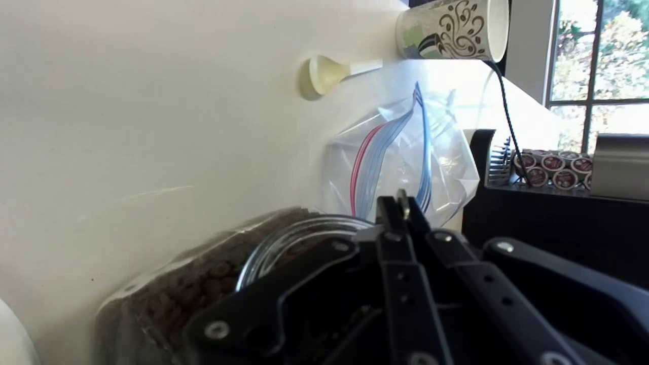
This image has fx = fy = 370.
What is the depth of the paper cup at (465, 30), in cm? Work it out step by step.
Actual size ≈ 13.0 cm
Endpoints: (396, 30), (508, 30)
Apparent size = 508 - 396 = 112 px
Distance from the camera = focal length · actual size / apparent size = 370 · 13.0 / 112 = 42.9 cm
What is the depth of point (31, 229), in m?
0.189
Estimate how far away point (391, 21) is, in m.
0.451
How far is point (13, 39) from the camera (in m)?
0.177
